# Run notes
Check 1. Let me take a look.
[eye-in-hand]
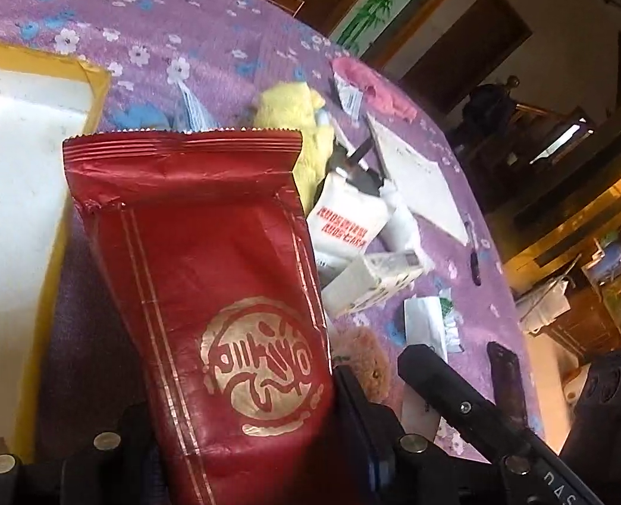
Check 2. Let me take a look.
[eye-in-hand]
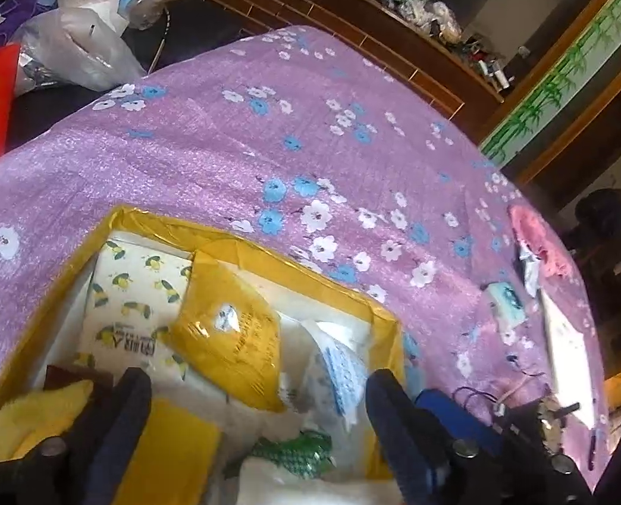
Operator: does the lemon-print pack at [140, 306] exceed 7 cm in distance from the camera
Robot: Yes
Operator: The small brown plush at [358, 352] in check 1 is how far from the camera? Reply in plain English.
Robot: About 23 cm from the camera.
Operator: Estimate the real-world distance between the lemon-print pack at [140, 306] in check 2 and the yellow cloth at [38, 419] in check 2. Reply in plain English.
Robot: 8 cm or so.
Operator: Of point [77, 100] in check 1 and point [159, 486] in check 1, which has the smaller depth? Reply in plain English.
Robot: Point [159, 486] in check 1 is nearer the lens.
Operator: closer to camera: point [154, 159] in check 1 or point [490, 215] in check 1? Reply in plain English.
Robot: Point [154, 159] in check 1 is the nearer one.
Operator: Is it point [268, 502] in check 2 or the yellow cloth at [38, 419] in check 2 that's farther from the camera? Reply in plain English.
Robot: Point [268, 502] in check 2 is the more distant one.
